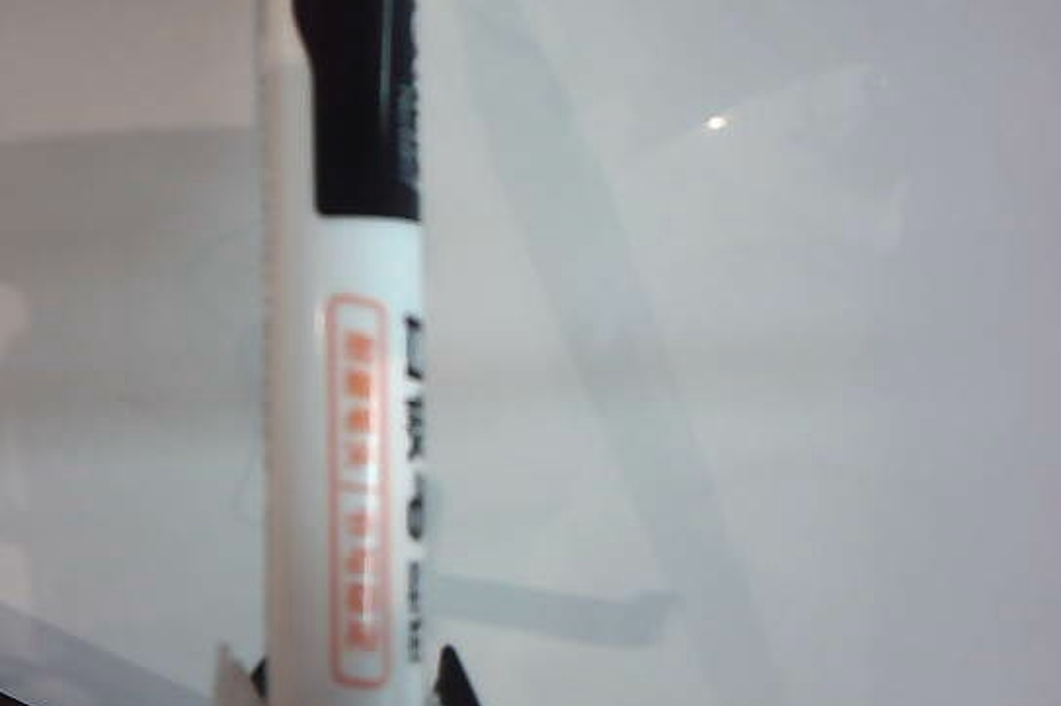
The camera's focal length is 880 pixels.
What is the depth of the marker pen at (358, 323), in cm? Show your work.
Physical span ≈ 1.4 cm
Edges: (268, 326), (422, 321)
Span in the image = √((422 − 268)² + (326 − 321)²) = 154 px
Depth = focal length × physical span / span in the image = 880 × 1.4 / 154 = 8.0 cm
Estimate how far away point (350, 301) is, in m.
0.08
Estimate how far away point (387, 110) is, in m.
0.08
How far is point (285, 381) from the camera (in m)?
0.08
